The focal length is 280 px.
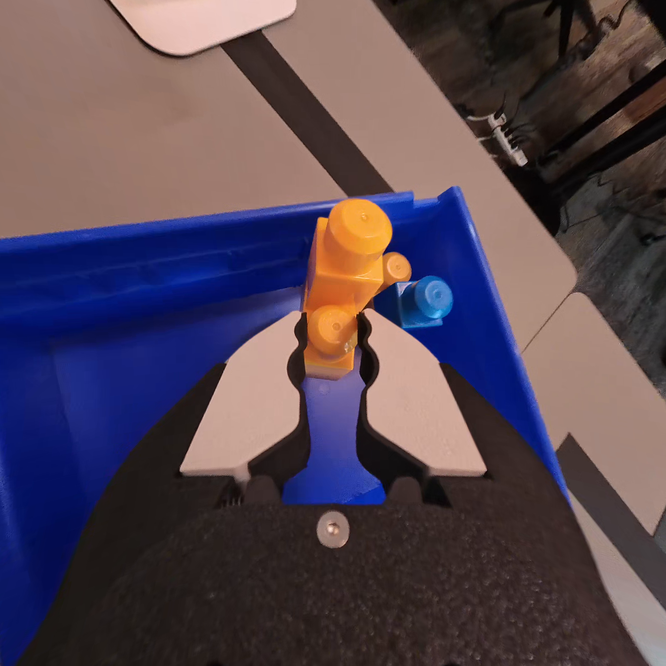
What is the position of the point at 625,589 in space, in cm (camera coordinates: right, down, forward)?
(32.2, 28.2, 30.7)

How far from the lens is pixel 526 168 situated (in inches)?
48.76

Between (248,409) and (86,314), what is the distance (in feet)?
0.554

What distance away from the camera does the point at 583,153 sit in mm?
1499

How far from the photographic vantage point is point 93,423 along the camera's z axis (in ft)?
0.630

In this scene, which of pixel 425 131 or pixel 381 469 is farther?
pixel 425 131

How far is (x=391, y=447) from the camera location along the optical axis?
0.221 feet

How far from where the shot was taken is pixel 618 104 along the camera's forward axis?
114.6 centimetres

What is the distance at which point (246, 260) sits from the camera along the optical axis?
17.5 centimetres

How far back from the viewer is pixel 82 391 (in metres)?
0.193

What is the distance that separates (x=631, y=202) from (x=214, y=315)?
7.529 feet

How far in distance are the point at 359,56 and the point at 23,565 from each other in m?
0.482

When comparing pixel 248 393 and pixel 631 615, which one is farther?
pixel 631 615

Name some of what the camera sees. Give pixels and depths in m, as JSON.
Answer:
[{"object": "blue bin", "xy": [144, 259], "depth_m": 0.143}, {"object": "dark strip", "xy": [306, 108], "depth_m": 0.276}, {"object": "orange block assembly", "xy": [342, 274], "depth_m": 0.122}, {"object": "blue block", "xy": [423, 301], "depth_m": 0.166}]

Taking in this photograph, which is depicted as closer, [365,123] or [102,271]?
[102,271]

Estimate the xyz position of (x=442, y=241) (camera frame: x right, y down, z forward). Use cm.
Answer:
(7.7, -6.5, 19.7)

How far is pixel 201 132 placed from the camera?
0.245 m

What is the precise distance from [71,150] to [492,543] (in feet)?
1.096
